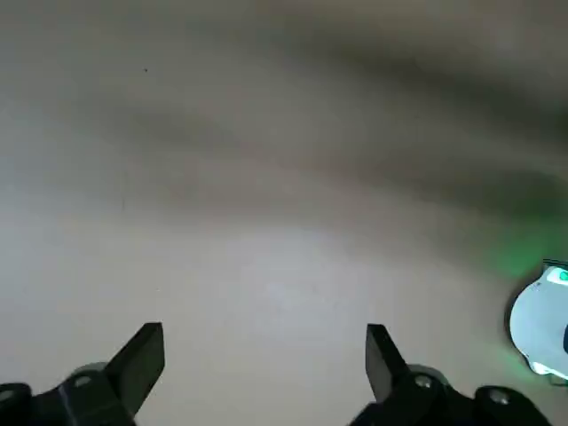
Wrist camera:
Q: How far from the camera would you say point <151, 172> is?
A) 26cm
B) 48cm
C) 88cm
D) 162cm
A: B
Q: How far from the camera would you say point <138, 96> is?
A) 47cm
B) 25cm
A: A
Q: How far from the camera would you say point <71, 33> is?
A) 21cm
B) 10cm
C) 45cm
D) 5cm
A: C
Q: How far from the camera would you say point <195, 85> is?
A) 92cm
B) 175cm
C) 48cm
D) 335cm
A: C
Q: How far from the camera would you say point <139, 359> is?
A) 26cm
B) 12cm
A: B
Q: How far from the camera would you say point <520, 338> is?
A) 23cm
B) 57cm
C) 89cm
D) 36cm
A: B
Q: Quick one: depth of point <193, 100>?
A) 102cm
B) 48cm
A: B
Q: Estimate the real-world distance between point <520, 338> and point <138, 96>.
A) 70cm
B) 109cm
C) 169cm
A: A
